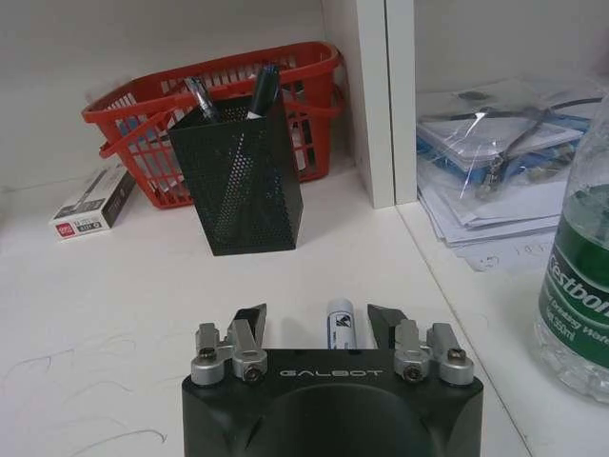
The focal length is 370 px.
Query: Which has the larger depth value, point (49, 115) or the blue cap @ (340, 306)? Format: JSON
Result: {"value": "point (49, 115)"}
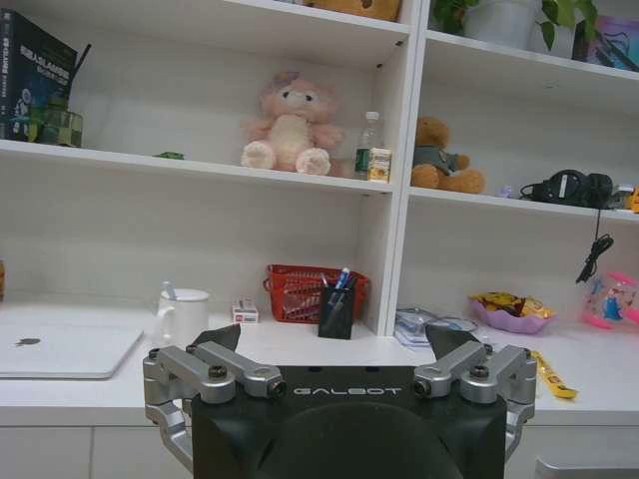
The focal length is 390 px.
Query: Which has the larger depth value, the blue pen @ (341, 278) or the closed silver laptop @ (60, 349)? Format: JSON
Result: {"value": "blue pen"}
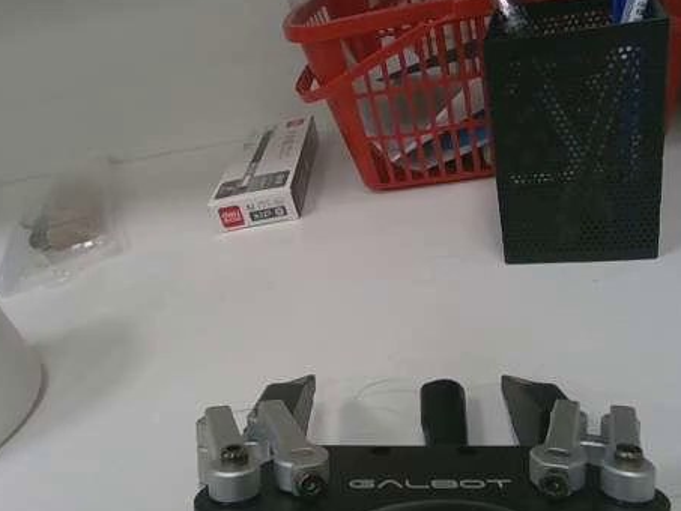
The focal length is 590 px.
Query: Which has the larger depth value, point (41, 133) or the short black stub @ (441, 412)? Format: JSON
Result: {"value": "point (41, 133)"}
